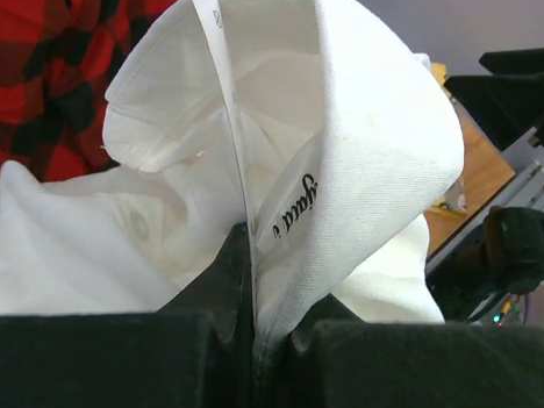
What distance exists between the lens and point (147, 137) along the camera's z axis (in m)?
0.167

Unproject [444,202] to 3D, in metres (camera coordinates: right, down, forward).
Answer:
(0.244, -0.002, 0.643)

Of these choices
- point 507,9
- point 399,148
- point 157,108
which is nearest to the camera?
point 399,148

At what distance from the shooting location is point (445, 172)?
87 mm

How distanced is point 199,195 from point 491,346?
136mm

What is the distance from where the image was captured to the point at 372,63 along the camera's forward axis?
0.281 feet

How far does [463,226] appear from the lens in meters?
0.655

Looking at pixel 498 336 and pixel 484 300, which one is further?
pixel 484 300

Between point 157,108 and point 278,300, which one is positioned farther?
point 157,108

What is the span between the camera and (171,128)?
0.163 metres

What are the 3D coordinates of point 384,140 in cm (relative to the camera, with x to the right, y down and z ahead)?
(2.0, -1.1, 7.9)

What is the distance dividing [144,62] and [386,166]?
94 millimetres

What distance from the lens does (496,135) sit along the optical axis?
39.0 cm

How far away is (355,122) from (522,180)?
0.779 meters

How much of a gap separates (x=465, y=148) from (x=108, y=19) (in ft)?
1.864

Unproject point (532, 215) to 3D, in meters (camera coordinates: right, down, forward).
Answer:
(0.285, 0.013, 0.497)

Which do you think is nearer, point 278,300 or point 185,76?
point 278,300

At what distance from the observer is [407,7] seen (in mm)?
811

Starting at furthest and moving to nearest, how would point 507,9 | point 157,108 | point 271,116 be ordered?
point 507,9
point 157,108
point 271,116

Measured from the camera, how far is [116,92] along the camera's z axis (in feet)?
0.500

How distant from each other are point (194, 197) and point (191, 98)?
0.035 metres

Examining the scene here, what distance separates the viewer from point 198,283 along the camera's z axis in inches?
3.81

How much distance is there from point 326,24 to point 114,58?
0.421 m
